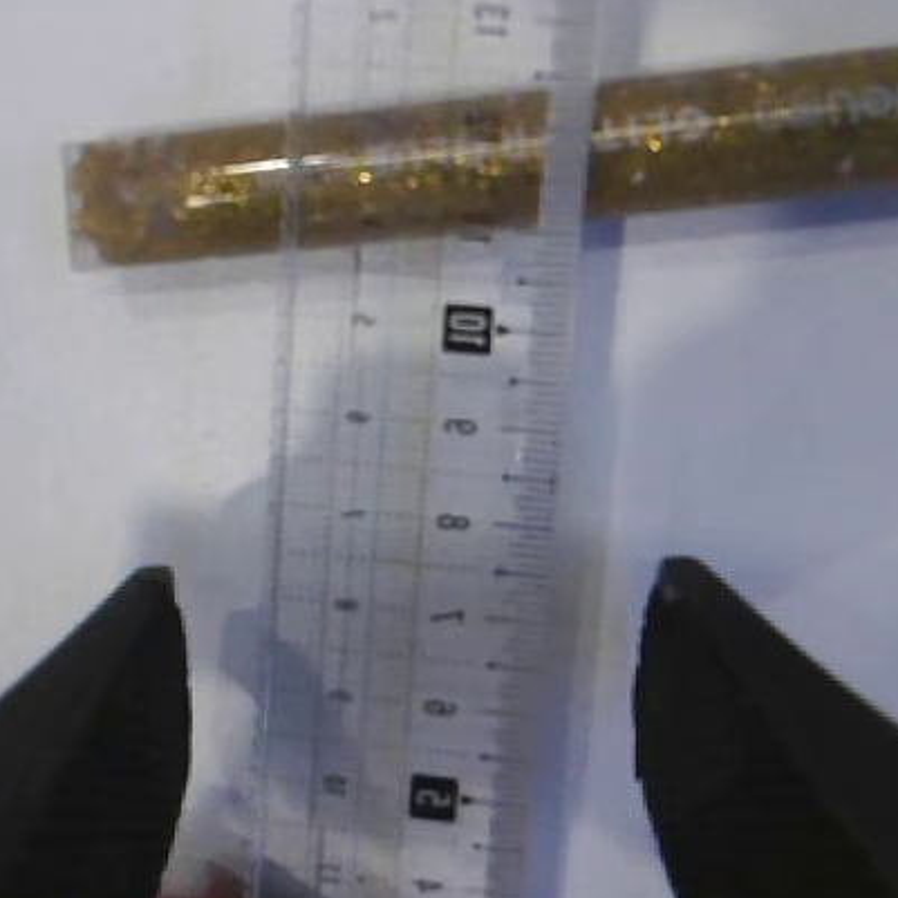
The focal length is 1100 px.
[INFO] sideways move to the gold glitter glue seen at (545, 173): 14 millimeters right
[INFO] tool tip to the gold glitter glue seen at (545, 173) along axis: 9 millimeters
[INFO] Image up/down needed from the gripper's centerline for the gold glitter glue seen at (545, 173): up
